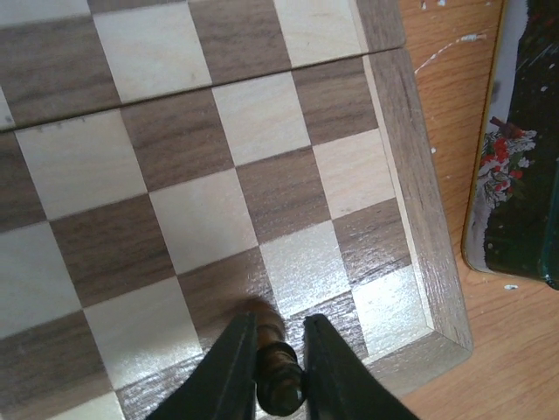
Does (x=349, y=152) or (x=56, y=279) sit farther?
(x=349, y=152)

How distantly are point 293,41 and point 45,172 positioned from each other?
9.5cm

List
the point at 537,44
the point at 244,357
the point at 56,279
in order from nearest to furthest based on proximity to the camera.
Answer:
the point at 244,357 < the point at 56,279 < the point at 537,44

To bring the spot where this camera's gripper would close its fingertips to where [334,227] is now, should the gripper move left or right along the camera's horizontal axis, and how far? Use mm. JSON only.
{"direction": "right", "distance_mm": 21}

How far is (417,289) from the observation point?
5.82 inches

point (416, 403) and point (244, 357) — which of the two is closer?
point (244, 357)

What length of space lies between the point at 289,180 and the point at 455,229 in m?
0.109

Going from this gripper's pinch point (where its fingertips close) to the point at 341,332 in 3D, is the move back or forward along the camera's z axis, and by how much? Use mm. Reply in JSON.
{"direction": "forward", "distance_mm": 42}

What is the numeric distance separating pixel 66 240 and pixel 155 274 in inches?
1.15

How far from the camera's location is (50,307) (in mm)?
106

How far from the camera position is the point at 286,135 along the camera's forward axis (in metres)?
0.127

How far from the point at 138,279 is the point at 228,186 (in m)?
0.043

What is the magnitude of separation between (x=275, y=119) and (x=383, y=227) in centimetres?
6.2

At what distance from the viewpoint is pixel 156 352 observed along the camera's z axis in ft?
0.381

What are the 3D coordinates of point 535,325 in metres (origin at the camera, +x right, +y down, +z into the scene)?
(0.157, 0.070, 0.205)

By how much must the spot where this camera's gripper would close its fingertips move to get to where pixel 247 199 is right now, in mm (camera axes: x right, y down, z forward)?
(-12, -39, 29)

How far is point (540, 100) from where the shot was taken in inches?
6.22

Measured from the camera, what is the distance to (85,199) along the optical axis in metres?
0.108

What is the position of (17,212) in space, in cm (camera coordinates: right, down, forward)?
(-7.9, 0.0, 10.2)

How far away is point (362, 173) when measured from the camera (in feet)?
0.450

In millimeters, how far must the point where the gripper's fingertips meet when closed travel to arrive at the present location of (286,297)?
35

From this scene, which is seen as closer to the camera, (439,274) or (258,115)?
(258,115)

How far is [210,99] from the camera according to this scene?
0.389 feet

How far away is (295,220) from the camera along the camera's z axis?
0.424 ft

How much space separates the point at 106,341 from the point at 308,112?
10.7cm

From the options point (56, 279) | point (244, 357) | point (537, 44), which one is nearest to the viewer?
point (244, 357)

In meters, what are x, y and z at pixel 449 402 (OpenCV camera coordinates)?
(0.095, 0.105, 0.186)
